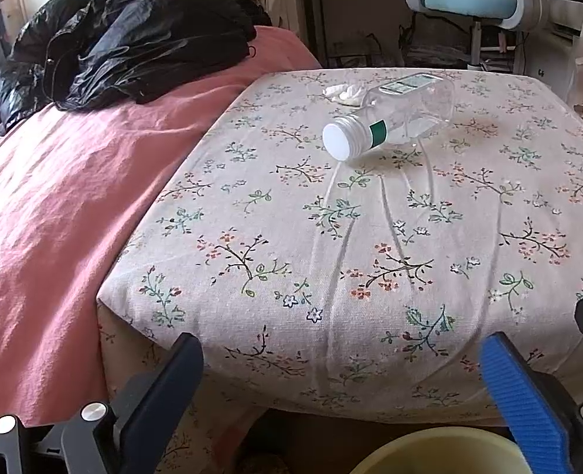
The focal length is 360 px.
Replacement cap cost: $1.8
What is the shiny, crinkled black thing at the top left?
a black plastic bag
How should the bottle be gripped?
gently, around its body
How far off is the small crumpled white scrap near (343, 91) from whoever took this picture? Reply in plain English.
Roughly 450mm.
How far apart are the small crumpled white scrap near (343, 91) and the spot near (126, 31) in real space, point to point? Reply in plain English.
Somewhere around 439mm.
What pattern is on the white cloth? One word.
floral
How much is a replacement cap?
$1.8
